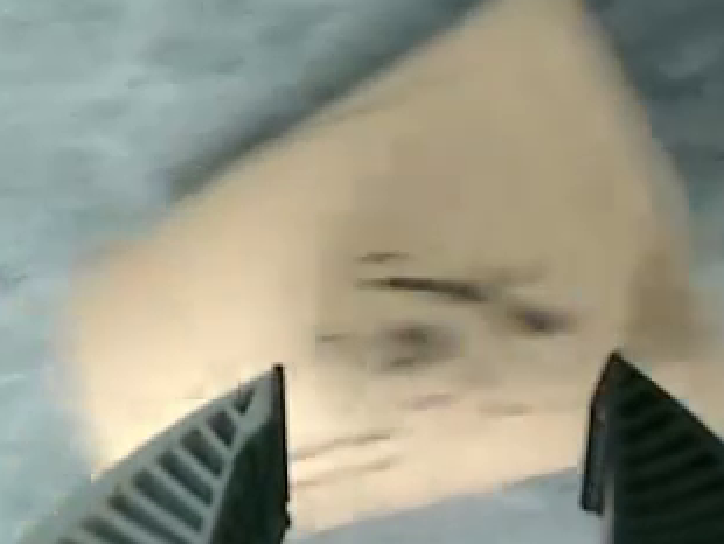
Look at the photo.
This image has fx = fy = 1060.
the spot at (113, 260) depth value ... 180 mm.
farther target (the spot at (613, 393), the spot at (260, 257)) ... The spot at (260, 257).
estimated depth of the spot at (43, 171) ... 177 mm.
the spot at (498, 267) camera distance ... 178 mm.
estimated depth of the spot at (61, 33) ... 170 mm.
